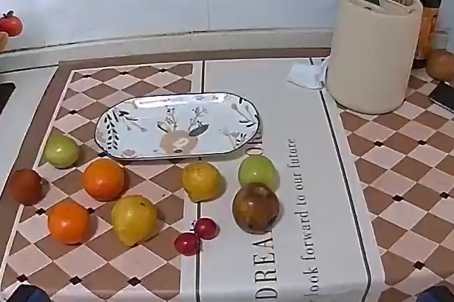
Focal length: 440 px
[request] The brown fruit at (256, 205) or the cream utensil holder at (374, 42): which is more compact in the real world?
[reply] The brown fruit.
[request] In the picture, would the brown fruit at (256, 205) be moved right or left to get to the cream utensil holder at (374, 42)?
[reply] Right.
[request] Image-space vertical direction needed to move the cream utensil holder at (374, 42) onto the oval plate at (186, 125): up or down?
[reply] Down.
